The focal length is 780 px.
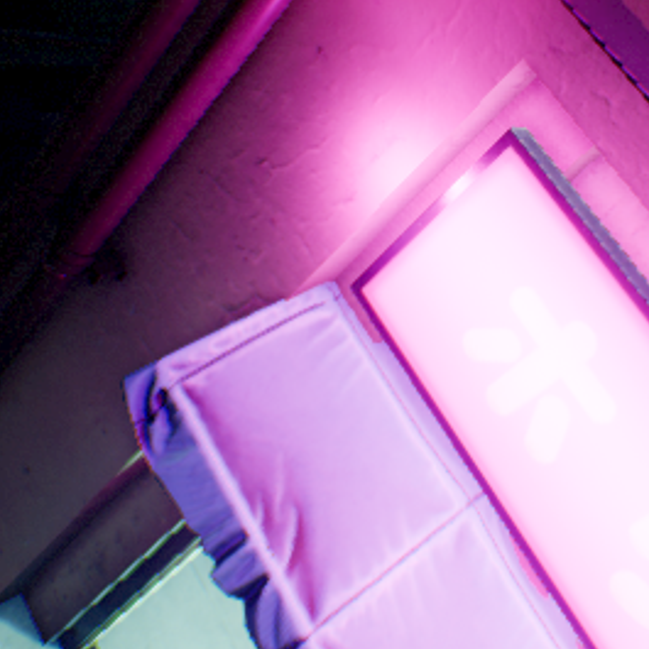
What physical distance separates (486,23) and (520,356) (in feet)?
4.54

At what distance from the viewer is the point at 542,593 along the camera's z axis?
149 inches

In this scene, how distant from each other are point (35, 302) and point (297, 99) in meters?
1.92

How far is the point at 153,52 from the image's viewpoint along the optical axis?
377 cm

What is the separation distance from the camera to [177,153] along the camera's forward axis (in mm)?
4238

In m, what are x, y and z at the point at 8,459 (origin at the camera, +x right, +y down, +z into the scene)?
(-1.94, 0.76, 5.80)

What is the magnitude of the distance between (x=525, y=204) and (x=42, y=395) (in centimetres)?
351

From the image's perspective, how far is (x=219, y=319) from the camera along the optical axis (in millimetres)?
4284

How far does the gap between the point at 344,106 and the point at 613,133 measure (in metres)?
1.28

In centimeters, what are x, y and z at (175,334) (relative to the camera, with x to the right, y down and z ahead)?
(-76, 0, 452)

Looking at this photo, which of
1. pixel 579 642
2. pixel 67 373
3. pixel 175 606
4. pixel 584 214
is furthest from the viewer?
pixel 175 606

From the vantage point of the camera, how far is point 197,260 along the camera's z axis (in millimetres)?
4303

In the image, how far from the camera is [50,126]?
28.3 ft

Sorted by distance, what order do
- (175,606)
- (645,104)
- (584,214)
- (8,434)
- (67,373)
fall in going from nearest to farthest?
(645,104), (584,214), (67,373), (8,434), (175,606)

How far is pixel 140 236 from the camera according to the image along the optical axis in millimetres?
4555

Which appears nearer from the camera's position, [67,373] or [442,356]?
[442,356]

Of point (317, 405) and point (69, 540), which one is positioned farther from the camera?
point (69, 540)

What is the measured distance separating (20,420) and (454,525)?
312cm

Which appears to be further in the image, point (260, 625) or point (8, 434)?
point (8, 434)

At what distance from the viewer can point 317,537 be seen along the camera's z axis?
12.2 feet

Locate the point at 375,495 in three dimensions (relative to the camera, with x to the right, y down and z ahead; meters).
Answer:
(0.26, 0.73, 3.81)

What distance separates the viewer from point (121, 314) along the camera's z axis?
189 inches

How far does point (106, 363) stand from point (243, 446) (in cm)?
151
